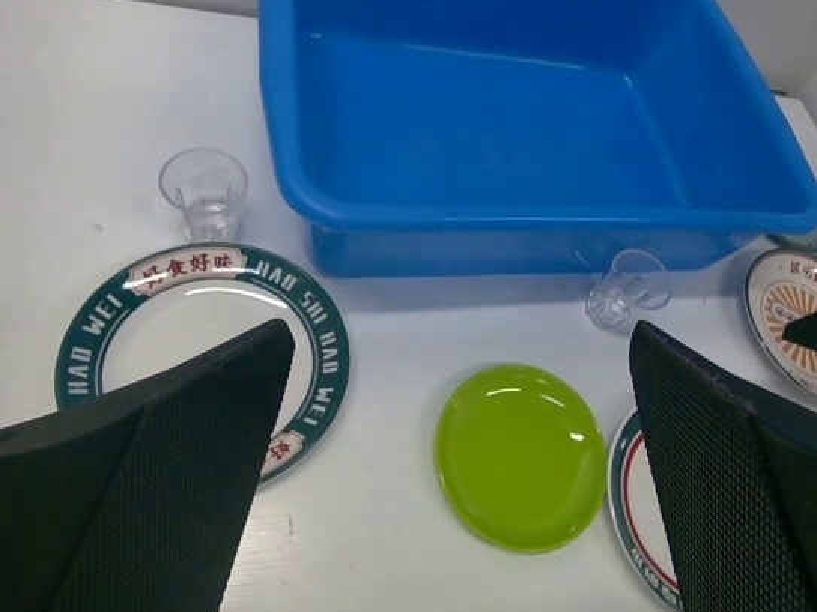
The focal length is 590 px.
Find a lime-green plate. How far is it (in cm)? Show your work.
Pixel: (519, 444)
Edge pixels: (455, 392), (587, 524)
Size in pixels = √((587 − 455)² + (524 − 392)²) = 187 px
Physical size ≈ 15.0 cm
Depth = focal length × physical size ÷ size in pixels = 590 × 15.0 ÷ 187 = 47.3 cm
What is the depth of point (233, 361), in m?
0.113
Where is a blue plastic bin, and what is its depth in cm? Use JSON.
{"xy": [489, 103], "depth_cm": 69.5}
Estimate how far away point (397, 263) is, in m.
0.504
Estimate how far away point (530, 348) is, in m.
0.552
